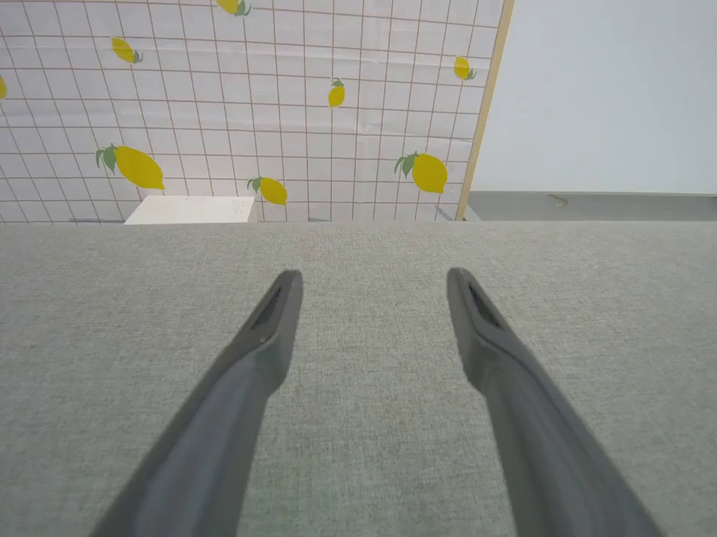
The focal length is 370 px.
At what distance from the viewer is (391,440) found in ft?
0.468

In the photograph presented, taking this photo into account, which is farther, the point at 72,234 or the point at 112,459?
the point at 72,234

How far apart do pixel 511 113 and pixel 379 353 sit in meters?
0.942

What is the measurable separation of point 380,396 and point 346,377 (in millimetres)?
18

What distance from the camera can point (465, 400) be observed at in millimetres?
159

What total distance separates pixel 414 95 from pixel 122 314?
2.158 feet

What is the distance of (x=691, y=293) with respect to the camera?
23.3 cm

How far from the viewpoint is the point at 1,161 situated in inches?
26.76

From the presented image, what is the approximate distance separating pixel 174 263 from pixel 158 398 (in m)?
0.105

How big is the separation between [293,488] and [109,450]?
7.0 cm

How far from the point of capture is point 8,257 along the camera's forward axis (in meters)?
0.231

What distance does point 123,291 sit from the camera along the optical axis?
8.17 inches

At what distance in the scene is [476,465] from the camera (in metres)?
0.136

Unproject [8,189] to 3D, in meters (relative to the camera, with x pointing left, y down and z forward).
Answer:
(0.716, -0.162, 0.716)

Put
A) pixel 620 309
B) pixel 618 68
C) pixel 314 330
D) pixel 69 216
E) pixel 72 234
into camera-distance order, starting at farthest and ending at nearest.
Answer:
pixel 618 68, pixel 69 216, pixel 72 234, pixel 620 309, pixel 314 330

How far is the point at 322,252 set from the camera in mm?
251

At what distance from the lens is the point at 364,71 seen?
65.8 centimetres

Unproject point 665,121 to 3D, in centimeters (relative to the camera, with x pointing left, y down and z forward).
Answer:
(-85.6, -41.2, 97.7)

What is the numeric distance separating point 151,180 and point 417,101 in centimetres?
56.0

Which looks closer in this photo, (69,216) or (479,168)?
(69,216)

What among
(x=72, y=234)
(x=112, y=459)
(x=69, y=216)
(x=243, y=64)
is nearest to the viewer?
(x=112, y=459)

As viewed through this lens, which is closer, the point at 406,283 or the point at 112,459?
the point at 112,459

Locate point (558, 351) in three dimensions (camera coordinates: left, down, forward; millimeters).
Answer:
(-101, 42, 186)
